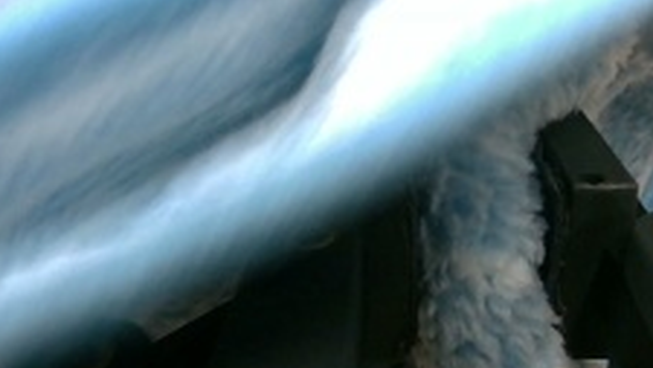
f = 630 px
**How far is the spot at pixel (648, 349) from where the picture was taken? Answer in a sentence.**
From where the picture was taken, the spot at pixel (648, 349) is about 6.8 cm away.

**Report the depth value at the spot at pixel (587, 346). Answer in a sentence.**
In camera coordinates, the spot at pixel (587, 346) has a depth of 8.1 cm.

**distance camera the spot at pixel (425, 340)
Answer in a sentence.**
The picture puts the spot at pixel (425, 340) at a depth of 8.5 cm.

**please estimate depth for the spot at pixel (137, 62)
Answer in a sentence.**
Relative to the camera, the spot at pixel (137, 62) sits at a depth of 6.8 cm.

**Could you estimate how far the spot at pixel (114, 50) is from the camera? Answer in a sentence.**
From the viewpoint of this photo, the spot at pixel (114, 50) is 6.7 cm away.

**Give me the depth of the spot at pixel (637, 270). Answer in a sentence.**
The range from the camera to the spot at pixel (637, 270) is 7.0 cm.

